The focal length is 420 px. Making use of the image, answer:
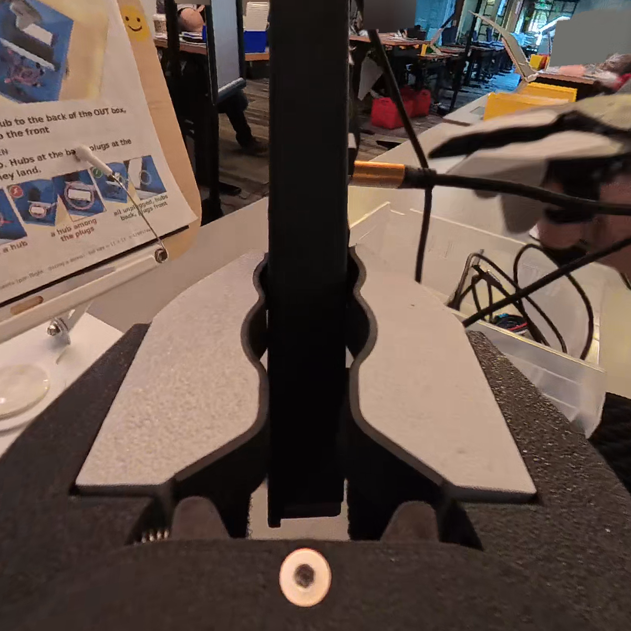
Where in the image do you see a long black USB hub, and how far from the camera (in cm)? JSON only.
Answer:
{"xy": [308, 105], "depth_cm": 10.4}

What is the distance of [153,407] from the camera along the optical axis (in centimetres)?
7.6

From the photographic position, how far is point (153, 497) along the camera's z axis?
64 millimetres

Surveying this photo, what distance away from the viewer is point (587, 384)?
356mm

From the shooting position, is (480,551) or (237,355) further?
(237,355)

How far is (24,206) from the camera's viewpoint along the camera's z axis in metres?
0.260

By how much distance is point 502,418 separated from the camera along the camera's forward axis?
0.077 metres

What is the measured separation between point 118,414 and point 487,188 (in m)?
0.234

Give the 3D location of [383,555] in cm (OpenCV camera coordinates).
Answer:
(0.8, 2.9, 5.4)

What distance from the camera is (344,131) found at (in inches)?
4.19

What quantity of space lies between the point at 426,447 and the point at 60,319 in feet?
1.453

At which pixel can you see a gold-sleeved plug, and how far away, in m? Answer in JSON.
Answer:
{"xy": [379, 172], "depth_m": 0.154}

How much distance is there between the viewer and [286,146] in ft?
0.343

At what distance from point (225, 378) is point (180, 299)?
0.029 meters

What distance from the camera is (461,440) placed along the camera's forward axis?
0.073 metres

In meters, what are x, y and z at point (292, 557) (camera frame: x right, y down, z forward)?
(-0.003, 0.029, 0.054)

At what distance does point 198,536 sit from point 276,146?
0.282 ft
